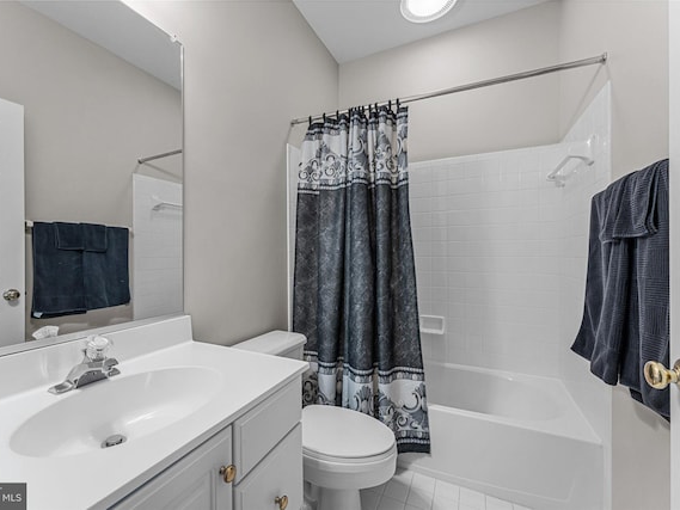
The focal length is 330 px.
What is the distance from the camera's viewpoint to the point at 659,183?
0.92 metres

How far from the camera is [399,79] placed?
94.4 inches

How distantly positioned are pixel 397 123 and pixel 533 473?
172cm

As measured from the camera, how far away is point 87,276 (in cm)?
97

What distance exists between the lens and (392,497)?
1582 mm

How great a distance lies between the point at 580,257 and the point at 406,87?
1546 mm

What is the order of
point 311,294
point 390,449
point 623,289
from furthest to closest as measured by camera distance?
point 311,294 > point 390,449 > point 623,289

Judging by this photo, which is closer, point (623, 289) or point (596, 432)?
point (623, 289)

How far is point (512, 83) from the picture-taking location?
2.16m

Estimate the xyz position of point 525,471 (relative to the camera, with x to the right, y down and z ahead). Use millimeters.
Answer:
(822, 965, 1525)

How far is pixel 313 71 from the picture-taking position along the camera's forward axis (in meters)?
2.19

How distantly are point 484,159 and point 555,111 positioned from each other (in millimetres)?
473

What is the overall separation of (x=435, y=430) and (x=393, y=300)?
2.23 feet

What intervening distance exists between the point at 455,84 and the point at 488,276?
1.30 meters

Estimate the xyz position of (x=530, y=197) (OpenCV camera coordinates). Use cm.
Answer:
(117, -36, 212)

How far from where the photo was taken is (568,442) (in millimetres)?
1447

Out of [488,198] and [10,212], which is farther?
[488,198]

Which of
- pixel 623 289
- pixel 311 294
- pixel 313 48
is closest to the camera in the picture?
pixel 623 289

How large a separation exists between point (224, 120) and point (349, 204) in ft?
2.27

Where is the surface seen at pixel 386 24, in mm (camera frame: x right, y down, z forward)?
(292, -1474, 2148)

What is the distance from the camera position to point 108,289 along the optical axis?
102 cm

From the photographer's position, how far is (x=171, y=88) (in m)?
1.19

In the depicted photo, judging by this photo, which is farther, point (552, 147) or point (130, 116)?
point (552, 147)
